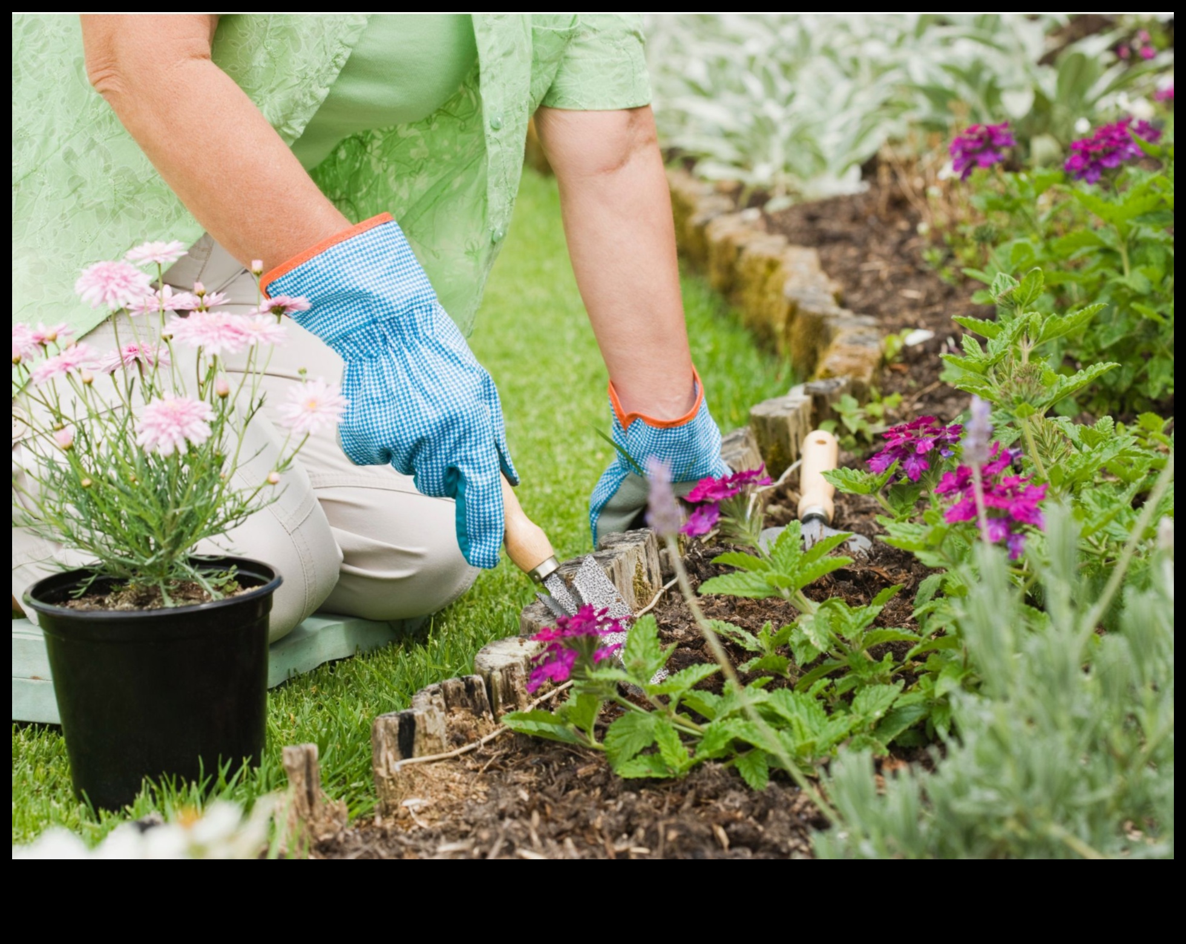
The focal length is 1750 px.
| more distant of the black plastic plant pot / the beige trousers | the beige trousers |
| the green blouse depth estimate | 45.9 inches |
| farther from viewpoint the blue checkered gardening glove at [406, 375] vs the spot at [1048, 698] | the blue checkered gardening glove at [406, 375] |
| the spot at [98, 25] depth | 41.7 inches |
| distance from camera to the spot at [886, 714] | 39.2 inches |
